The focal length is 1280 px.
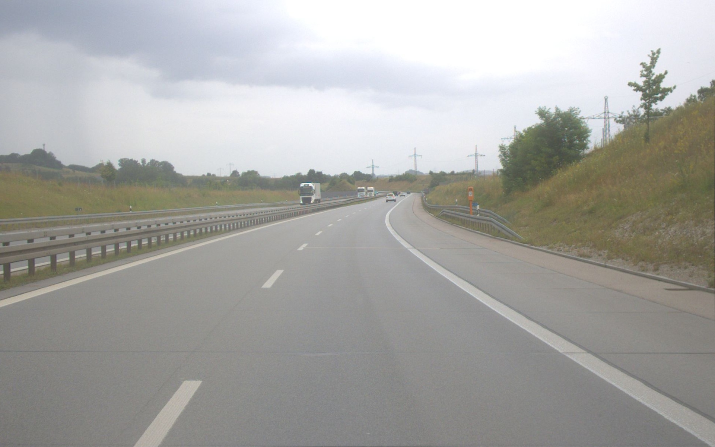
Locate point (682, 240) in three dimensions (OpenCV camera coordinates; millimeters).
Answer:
(8004, 524, 31229)

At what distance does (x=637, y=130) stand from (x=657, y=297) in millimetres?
59928

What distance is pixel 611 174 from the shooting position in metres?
60.9

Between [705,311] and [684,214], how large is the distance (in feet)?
56.6

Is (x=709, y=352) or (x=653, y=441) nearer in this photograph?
(x=653, y=441)

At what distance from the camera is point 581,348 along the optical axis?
44.1ft

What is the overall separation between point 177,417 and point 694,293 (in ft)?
47.4

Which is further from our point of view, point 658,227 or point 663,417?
point 658,227

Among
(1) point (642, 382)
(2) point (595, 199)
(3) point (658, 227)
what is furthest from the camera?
(2) point (595, 199)

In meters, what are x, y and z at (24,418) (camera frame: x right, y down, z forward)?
(-2.29, 1.37, 8.83)

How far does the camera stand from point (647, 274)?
2702cm

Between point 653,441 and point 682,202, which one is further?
point 682,202

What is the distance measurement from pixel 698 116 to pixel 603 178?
7.03m

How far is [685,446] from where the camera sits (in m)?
8.00

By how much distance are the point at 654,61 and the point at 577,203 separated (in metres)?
8.75

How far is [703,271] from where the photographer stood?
25226 mm

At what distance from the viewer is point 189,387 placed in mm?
10292

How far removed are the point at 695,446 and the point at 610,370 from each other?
3.68 m

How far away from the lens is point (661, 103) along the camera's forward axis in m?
63.9

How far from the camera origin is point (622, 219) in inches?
1676

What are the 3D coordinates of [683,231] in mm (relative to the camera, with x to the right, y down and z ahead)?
(8459, 333, 32859)

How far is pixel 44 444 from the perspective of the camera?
26.0ft

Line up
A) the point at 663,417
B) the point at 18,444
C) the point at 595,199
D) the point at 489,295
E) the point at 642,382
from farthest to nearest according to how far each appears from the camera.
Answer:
the point at 595,199, the point at 489,295, the point at 642,382, the point at 663,417, the point at 18,444
